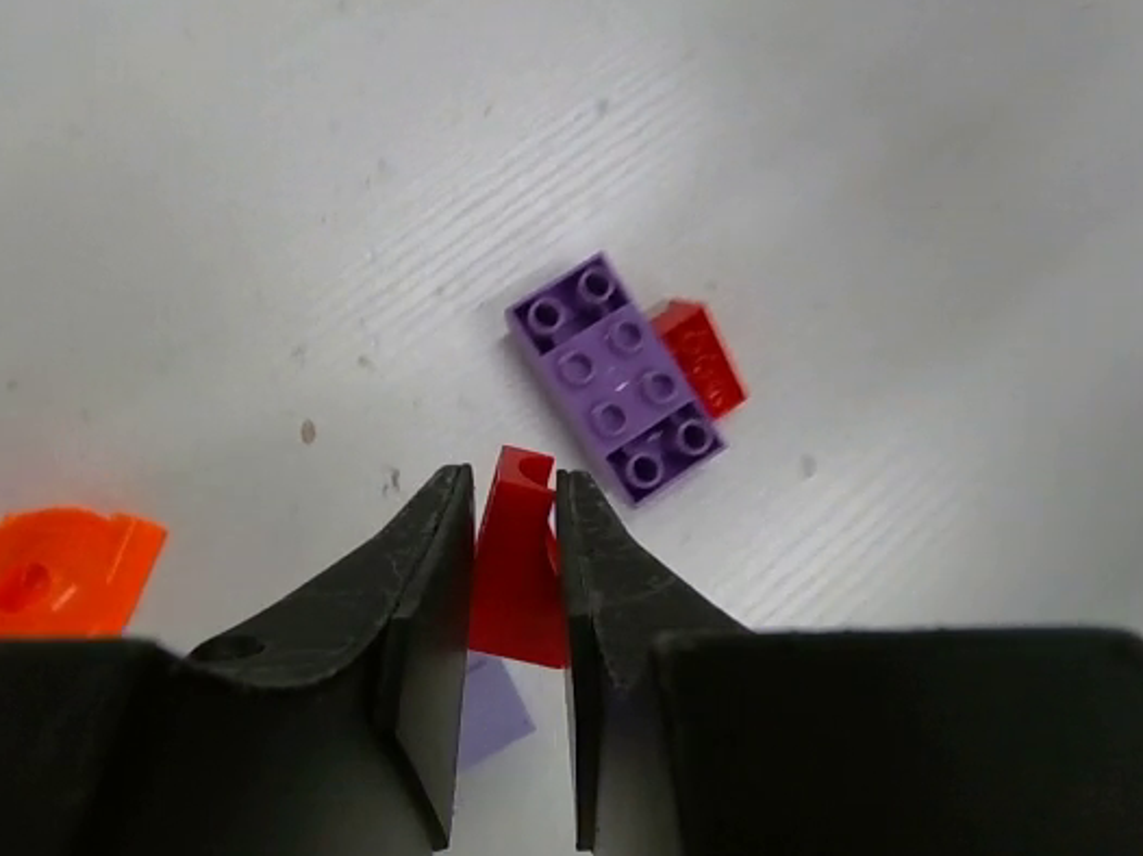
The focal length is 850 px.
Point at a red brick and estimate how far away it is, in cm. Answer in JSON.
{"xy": [516, 611], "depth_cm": 14.5}
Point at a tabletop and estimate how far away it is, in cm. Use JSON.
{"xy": [279, 79], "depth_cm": 24.5}
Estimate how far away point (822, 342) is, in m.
0.256
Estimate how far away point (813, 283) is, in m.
0.258
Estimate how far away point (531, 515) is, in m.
0.149
